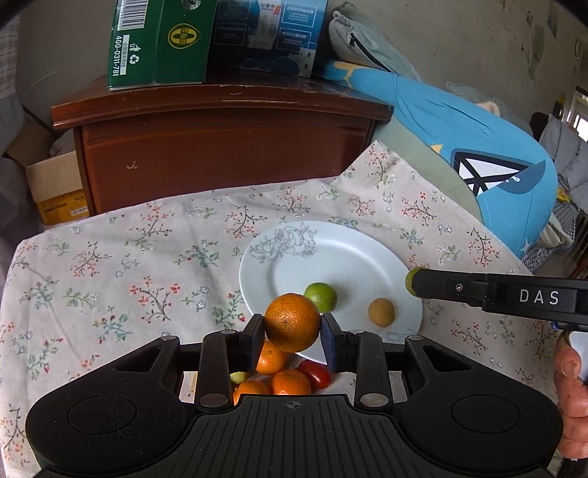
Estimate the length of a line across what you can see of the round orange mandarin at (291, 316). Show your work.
Real span ≈ 3.3 cm
Edge pixels: (287, 294), (299, 351)
Span in the image = √((299 - 287)² + (351 - 294)²) = 58 px
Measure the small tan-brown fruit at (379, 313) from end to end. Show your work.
Real span ≈ 2.6 cm
Edge pixels: (372, 322), (391, 302)
Span in the image = √((391 - 372)² + (322 - 302)²) = 28 px
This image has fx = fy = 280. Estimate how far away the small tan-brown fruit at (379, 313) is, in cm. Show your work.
Distance = focal length × real span / span in the image = 280 × 2.6 / 28 = 26.0 cm
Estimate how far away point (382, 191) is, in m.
0.432
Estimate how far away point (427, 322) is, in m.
0.277
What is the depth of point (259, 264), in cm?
28.2
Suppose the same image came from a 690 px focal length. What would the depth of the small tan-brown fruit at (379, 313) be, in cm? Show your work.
Distance = focal length × real span / span in the image = 690 × 2.6 / 28 = 64.1 cm
